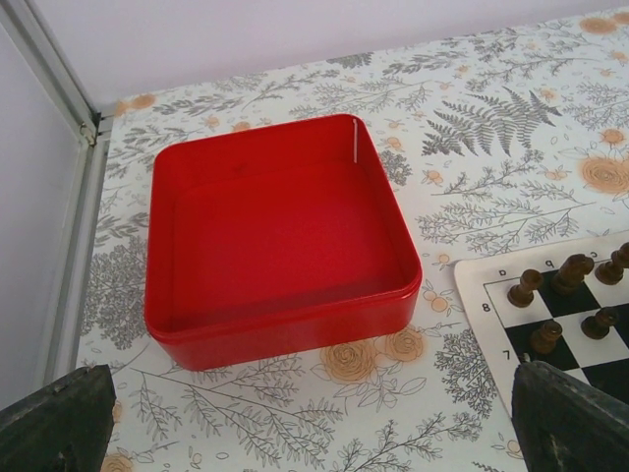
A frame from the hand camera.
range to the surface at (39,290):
38 centimeters.
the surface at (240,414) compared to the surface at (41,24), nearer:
The surface at (240,414).
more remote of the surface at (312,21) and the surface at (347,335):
The surface at (312,21).
